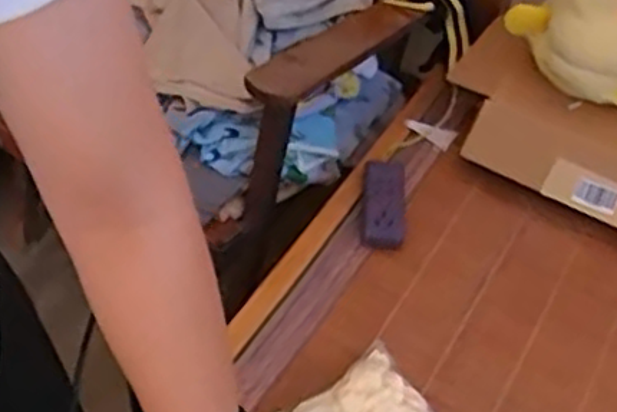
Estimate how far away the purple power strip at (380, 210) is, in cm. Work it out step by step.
Edges: (382, 161), (382, 249)
Real size ≈ 11.3 cm
Apparent size = 249 − 161 = 88 px
Focal length ≈ 840 px
Depth = focal length × real size ÷ apparent size = 840 × 11.3 ÷ 88 = 107.9 cm
